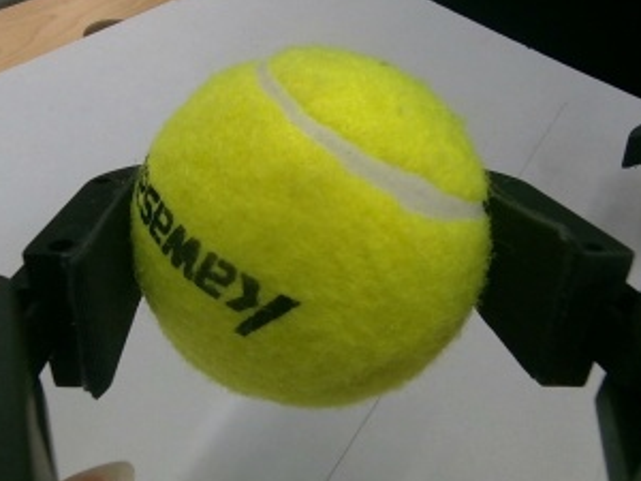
Could you figure out which of the surface at (334, 28) and the surface at (231, 197) is farther away?
(A) the surface at (334, 28)
(B) the surface at (231, 197)
-> (A)
Between the surface at (366, 313) and the surface at (503, 129), which is further from where the shot was taken?
(A) the surface at (366, 313)
(B) the surface at (503, 129)
-> (B)
As seen in the photo, which lies farther from the camera: the surface at (84, 285) or the surface at (157, 26)?
(A) the surface at (84, 285)
(B) the surface at (157, 26)
-> (B)
Could you tell me how far apart the surface at (366, 313) and the surface at (101, 370) really are?
(A) 0.205m
(B) 0.424m
(C) 0.099m
(D) 0.048m
-> (D)
Camera distance of the surface at (101, 370)?
(A) 0.032m
(B) 0.079m
(C) 0.050m
-> (B)
Can you measure the surface at (157, 26) to the surface at (231, 197)?
(A) 0.332m
(B) 0.204m
-> (A)
